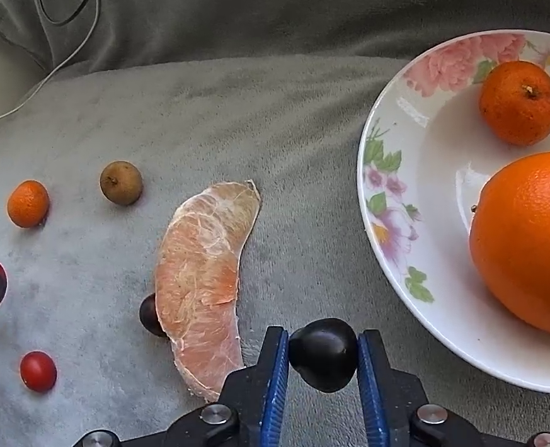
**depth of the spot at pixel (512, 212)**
4.2 in

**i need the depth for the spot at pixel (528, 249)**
3.9 in

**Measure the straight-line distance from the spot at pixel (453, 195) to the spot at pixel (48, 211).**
11.1 in

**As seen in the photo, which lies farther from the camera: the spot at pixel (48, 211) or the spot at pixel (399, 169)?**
the spot at pixel (48, 211)

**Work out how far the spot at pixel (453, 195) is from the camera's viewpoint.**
6.4 in

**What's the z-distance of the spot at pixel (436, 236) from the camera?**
5.9 in

